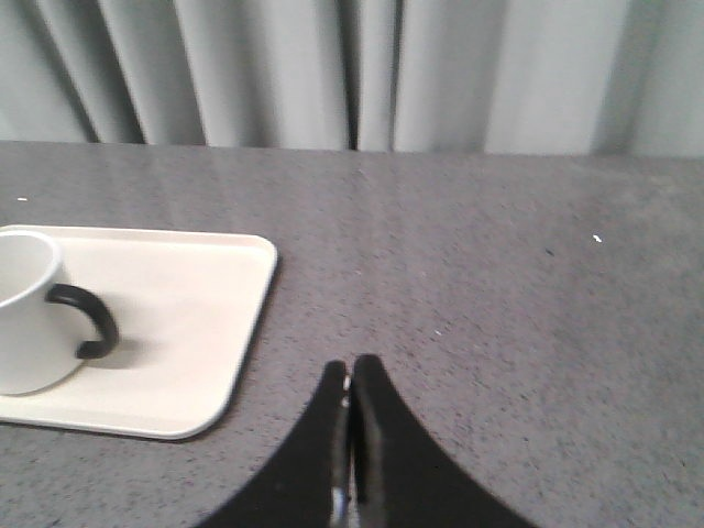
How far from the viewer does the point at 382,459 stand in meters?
0.076

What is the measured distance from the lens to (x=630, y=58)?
59.7 cm

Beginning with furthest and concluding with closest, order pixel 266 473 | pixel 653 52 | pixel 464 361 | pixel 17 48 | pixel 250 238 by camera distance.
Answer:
1. pixel 17 48
2. pixel 653 52
3. pixel 250 238
4. pixel 464 361
5. pixel 266 473

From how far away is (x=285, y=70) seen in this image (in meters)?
0.648

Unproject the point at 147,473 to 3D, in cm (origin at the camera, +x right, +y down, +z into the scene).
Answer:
(-12.8, 14.2, 34.9)

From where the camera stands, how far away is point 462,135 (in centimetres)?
68.9

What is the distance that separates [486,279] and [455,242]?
5.9cm

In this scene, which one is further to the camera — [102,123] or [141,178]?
[102,123]

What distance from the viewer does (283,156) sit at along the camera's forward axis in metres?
0.681

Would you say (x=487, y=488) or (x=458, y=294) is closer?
(x=487, y=488)

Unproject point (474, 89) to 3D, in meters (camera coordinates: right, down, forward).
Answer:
(0.151, -0.194, 0.655)

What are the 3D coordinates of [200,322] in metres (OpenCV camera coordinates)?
(-0.123, 0.060, 0.451)

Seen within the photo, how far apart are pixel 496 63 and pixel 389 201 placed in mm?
216

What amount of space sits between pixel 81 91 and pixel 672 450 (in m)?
0.730

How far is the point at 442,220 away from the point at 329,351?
0.207 m

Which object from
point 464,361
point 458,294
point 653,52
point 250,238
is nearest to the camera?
point 464,361

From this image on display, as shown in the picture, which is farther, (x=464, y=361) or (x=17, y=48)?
(x=17, y=48)

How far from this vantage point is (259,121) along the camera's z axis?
71.8 cm

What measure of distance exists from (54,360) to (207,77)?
394 mm

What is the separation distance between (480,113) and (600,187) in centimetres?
17.1

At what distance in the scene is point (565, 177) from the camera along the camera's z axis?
0.614 metres

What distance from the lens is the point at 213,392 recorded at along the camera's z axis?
15.52 inches

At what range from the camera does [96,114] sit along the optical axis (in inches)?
28.24
